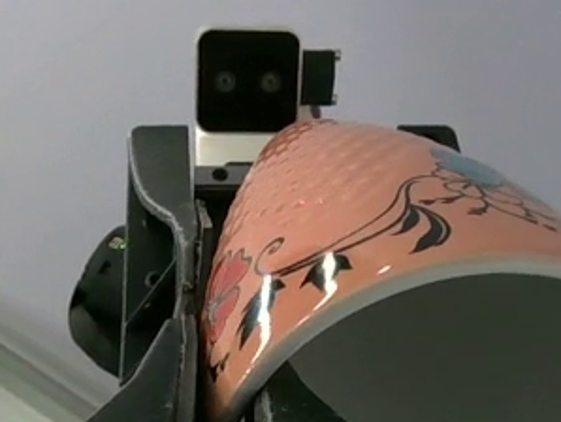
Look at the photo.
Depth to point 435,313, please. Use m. About 0.169 m.
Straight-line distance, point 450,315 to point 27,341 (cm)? About 73.4 cm.
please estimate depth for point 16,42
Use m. About 0.691 m.
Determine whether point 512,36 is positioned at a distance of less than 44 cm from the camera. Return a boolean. False
